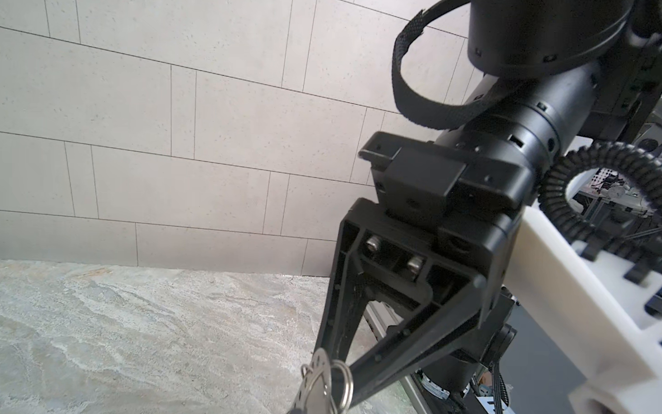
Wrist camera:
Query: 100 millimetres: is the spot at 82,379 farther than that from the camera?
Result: yes
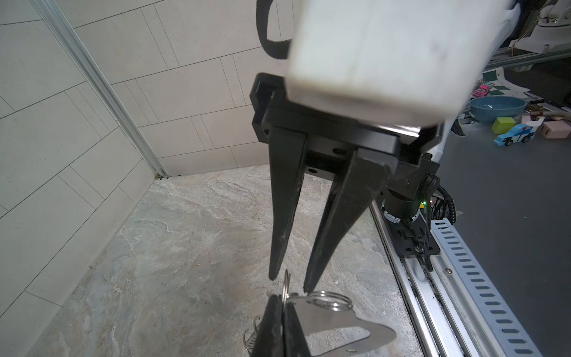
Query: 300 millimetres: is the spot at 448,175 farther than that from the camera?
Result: yes
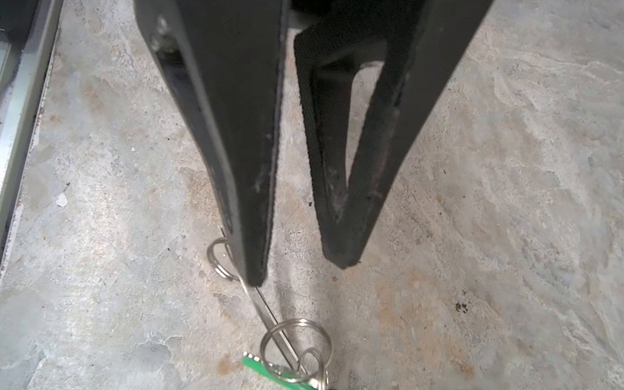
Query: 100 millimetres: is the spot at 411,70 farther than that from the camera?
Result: no
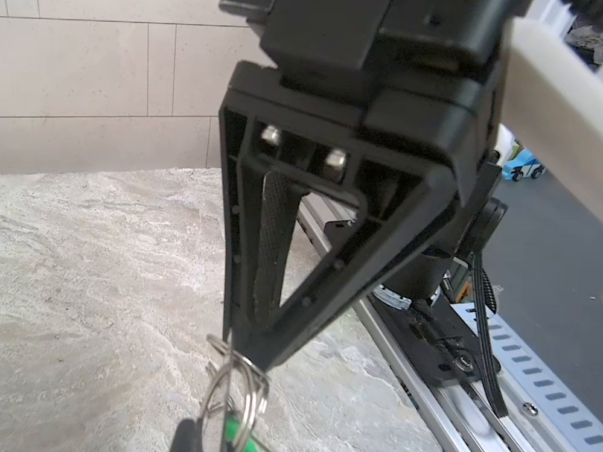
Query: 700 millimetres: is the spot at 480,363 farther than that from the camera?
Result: no
